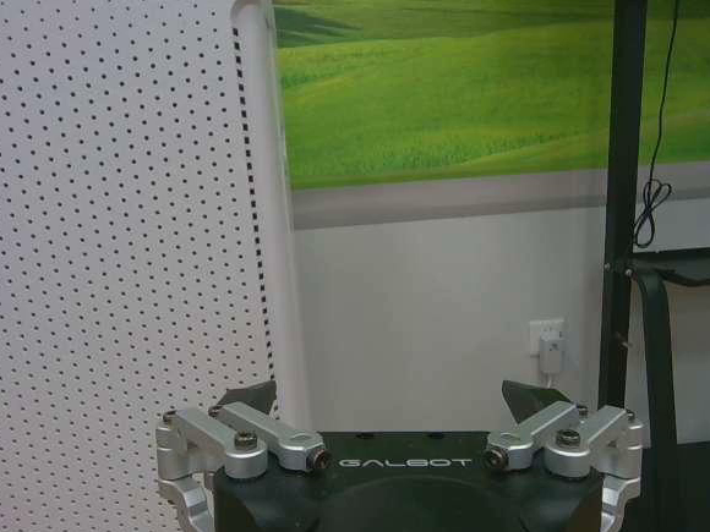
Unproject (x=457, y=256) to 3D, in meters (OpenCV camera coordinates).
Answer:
(0.228, -0.021, 1.078)

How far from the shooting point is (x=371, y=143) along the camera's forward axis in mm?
1020

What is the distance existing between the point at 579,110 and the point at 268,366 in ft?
2.868

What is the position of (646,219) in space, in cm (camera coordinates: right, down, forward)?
(66.6, -10.6, 108.6)

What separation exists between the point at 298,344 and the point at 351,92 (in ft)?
1.974

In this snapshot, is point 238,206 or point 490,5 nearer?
point 238,206

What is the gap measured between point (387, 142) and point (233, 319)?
59.6 cm

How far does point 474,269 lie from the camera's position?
1.087 m

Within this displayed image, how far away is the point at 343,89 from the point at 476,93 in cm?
28.0

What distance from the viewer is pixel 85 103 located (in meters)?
0.512

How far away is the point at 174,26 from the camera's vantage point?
0.505 m

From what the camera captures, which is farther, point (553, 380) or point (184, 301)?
point (553, 380)

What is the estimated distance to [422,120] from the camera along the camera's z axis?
1.019 m

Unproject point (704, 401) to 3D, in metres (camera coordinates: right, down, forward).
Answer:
(0.890, 0.347, 1.194)

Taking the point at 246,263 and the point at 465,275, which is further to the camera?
the point at 465,275

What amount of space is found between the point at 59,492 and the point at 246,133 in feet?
1.609

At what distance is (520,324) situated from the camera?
44.04 inches

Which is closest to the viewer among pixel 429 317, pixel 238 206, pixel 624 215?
pixel 238 206

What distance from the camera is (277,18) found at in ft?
3.128

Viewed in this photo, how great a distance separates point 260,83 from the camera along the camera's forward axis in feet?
1.762

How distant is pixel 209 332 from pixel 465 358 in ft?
2.359

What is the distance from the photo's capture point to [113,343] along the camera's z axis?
559 millimetres

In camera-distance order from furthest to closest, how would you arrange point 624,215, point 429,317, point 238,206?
point 429,317 → point 624,215 → point 238,206
